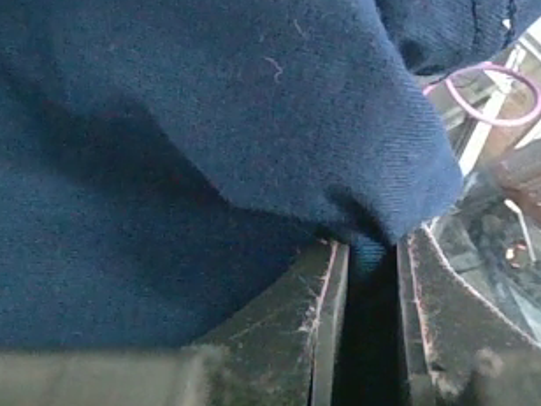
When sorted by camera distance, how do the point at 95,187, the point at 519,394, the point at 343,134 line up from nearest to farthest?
the point at 519,394
the point at 343,134
the point at 95,187

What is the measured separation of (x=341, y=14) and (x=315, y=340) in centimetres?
5.3

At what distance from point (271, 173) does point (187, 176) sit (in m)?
0.021

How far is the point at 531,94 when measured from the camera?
0.802 meters

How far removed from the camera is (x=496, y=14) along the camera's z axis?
4.69 inches

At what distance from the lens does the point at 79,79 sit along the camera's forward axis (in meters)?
0.128

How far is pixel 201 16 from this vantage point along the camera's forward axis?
0.113 m

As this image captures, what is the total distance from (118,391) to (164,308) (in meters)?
0.105

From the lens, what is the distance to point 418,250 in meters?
0.118

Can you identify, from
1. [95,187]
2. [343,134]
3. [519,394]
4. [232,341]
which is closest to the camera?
[519,394]

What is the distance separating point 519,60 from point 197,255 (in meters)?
0.763

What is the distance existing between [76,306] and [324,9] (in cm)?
7.5

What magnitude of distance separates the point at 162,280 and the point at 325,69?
55 mm

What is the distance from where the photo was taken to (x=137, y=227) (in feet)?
0.455

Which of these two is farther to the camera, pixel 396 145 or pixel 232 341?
pixel 396 145

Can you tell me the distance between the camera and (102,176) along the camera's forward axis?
0.138m

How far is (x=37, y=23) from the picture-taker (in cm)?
12.8

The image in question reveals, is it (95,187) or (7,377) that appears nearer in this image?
(7,377)

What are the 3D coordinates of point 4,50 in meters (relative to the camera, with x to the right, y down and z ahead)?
(-0.049, -0.029, 0.134)

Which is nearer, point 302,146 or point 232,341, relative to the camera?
point 232,341

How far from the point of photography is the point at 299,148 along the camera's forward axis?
117 mm

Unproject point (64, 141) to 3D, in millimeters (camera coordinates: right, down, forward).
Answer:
(-39, -12, 138)

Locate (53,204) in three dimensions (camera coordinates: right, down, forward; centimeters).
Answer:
(-4.1, 0.0, 14.0)
